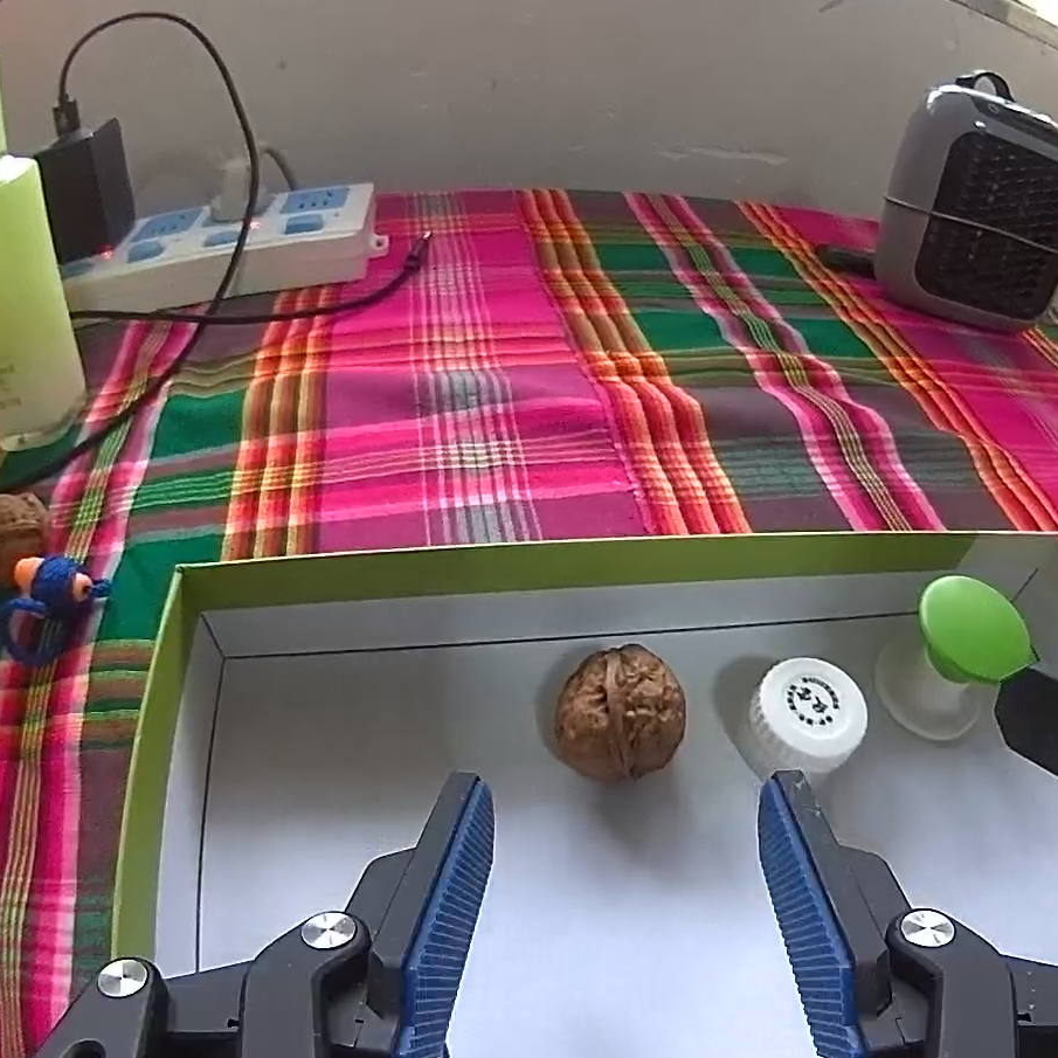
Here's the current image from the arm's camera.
Across, is the walnut at [621, 712] bigger than 4 centimetres? (yes/no) No
What's the distance from my viewpoint to the walnut at [621, 712]? (in centimetres) 14.6 centimetres
